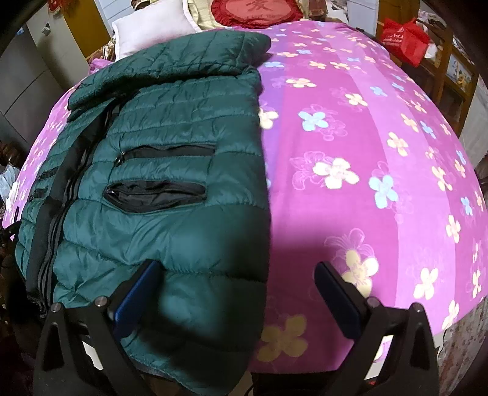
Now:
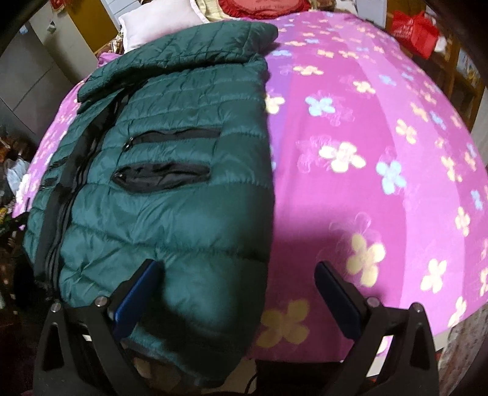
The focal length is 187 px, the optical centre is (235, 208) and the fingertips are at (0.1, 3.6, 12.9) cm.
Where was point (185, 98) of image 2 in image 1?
[178, 111]
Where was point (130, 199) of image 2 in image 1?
[124, 218]
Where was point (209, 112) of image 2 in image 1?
[203, 127]
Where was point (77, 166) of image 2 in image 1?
[67, 179]
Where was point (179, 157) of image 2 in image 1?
[173, 175]
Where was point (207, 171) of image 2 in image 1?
[203, 191]
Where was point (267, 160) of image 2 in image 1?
[263, 178]
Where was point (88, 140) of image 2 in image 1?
[78, 152]
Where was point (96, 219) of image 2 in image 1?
[89, 236]
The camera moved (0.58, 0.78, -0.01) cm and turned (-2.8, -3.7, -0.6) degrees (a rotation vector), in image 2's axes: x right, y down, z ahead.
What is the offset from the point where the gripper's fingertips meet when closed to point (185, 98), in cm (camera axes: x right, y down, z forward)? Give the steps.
Match in image 1: (178, 111)
Lens distortion: too large to triangulate
Estimated depth ≈ 18.6 cm
Right of the camera ≈ -5.9 cm
Down from the camera ≈ -12.9 cm
From the fingertips = (right, down, depth) - fingertips = (-5.9, -12.9, 18.6) - (0.1, 3.6, 12.9) = (-6.0, -16.5, 5.7) cm
Between the fingers? no
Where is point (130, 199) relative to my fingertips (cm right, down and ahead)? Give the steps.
Match in image 1: (124, 218)
Lens distortion: too large to triangulate
Estimated depth ≈ 13.9 cm
Right of the camera ≈ -8.8 cm
Down from the camera ≈ -0.8 cm
From the fingertips = (right, down, depth) - fingertips = (-8.8, -0.8, 13.9) - (0.1, 3.6, 12.9) = (-8.9, -4.4, 1.0) cm
Between the fingers? no
